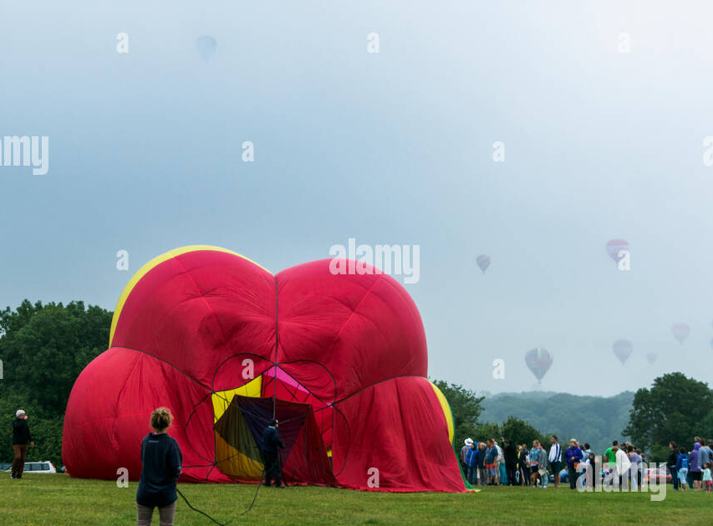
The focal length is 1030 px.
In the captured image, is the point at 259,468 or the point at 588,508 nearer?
the point at 588,508

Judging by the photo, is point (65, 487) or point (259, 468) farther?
point (259, 468)

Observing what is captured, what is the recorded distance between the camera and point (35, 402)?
68.6 metres

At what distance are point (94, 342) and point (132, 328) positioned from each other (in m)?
42.6

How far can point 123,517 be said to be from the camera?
16260mm

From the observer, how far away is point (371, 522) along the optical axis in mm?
16421

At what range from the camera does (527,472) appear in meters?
34.7

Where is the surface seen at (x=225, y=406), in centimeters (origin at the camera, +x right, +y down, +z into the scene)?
(-353, 387, 2768)

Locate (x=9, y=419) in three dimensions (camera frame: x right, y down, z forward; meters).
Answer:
(-22.29, 10.05, 66.39)

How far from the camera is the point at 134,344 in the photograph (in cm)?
2778

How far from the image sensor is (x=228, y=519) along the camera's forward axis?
16.4 metres

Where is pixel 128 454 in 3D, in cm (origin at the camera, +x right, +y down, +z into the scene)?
(-573, 481, 2585)

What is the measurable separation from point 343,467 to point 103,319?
46.0 metres

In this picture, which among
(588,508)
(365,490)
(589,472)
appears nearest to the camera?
(588,508)

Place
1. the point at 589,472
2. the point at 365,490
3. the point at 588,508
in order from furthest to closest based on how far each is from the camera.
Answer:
the point at 589,472
the point at 365,490
the point at 588,508

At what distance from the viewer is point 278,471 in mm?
25897

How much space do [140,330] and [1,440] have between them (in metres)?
43.0

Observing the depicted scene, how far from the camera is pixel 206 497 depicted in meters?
20.9

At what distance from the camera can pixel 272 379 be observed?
28.2 m

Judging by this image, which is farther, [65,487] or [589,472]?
[589,472]

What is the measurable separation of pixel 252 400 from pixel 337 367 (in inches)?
94.9

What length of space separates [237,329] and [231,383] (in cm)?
144

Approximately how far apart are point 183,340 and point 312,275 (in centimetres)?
425
